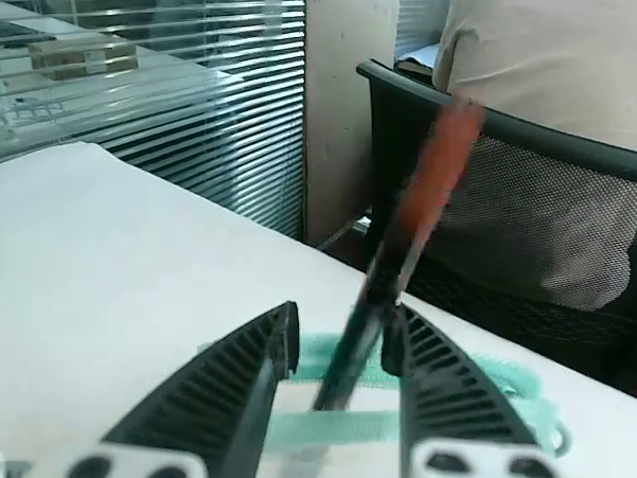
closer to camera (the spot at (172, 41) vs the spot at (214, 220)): the spot at (214, 220)
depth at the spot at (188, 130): 1.00 metres
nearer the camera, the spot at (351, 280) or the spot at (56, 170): the spot at (351, 280)
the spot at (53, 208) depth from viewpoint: 0.61 metres
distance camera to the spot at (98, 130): 0.85 metres
